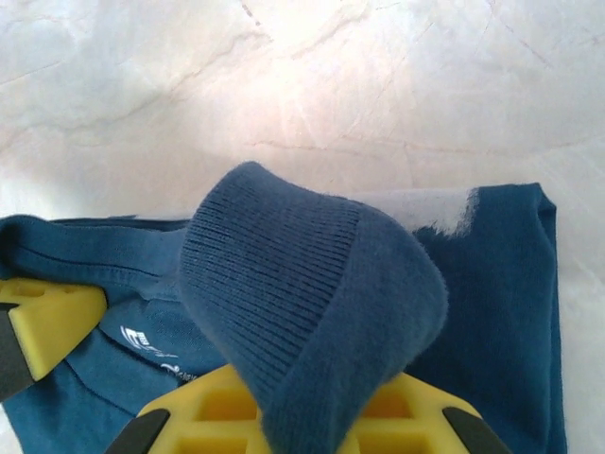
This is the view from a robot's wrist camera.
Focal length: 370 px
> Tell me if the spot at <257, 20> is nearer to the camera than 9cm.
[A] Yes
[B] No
B
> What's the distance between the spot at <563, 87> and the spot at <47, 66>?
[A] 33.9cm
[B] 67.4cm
A
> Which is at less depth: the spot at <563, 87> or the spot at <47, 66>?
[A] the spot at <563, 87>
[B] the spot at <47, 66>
A
